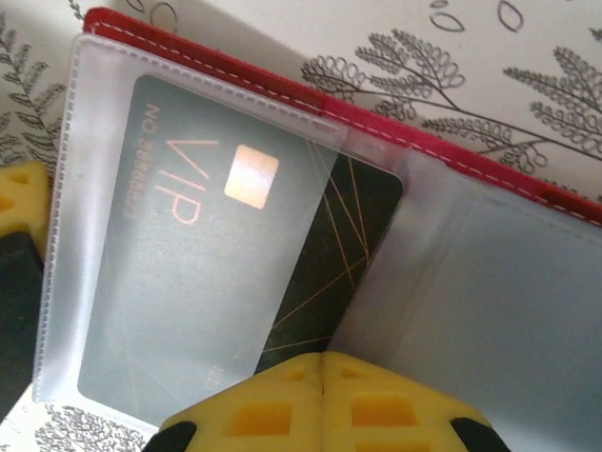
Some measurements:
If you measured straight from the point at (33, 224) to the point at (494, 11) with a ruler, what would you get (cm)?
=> 10.1 cm
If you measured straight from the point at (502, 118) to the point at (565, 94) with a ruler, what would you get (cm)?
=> 1.0 cm
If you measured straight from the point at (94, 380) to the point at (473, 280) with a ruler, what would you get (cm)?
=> 9.7 cm
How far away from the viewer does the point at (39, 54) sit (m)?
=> 0.109 m
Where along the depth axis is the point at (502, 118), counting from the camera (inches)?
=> 2.8 in
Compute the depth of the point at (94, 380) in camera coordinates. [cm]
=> 11.0 cm
